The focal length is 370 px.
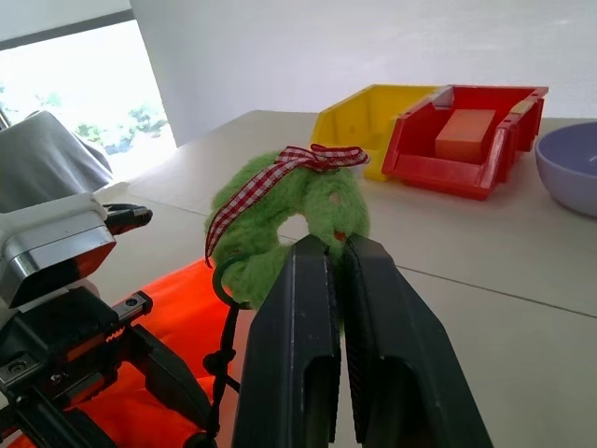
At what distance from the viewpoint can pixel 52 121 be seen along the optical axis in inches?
38.64

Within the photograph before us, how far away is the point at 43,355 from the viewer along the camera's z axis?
0.542 ft

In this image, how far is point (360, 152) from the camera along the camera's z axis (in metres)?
0.117

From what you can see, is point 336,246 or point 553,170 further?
point 553,170

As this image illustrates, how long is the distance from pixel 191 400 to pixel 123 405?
0.285 feet

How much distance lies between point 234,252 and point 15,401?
0.130 m

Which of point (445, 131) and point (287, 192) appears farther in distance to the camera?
point (445, 131)

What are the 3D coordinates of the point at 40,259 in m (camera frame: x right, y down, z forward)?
(-0.103, 0.015, 0.151)

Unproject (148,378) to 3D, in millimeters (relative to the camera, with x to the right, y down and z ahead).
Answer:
(-81, 88, 208)

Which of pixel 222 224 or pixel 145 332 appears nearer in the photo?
pixel 222 224

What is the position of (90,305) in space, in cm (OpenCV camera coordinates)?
(-10.7, 4.4, 19.5)

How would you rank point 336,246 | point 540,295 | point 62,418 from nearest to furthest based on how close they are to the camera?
point 336,246, point 62,418, point 540,295

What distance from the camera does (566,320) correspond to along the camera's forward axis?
0.833 ft

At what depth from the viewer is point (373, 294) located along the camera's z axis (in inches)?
2.71

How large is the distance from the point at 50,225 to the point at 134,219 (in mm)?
52

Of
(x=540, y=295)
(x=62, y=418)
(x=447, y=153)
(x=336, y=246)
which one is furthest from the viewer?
(x=447, y=153)

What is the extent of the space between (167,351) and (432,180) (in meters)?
0.327

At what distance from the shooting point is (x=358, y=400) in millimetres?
67

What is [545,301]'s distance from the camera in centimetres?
27.1

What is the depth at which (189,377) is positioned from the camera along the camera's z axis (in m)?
0.197

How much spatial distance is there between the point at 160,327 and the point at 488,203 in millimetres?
344

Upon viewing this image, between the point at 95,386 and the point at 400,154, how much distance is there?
1.231ft

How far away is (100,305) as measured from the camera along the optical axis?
198mm
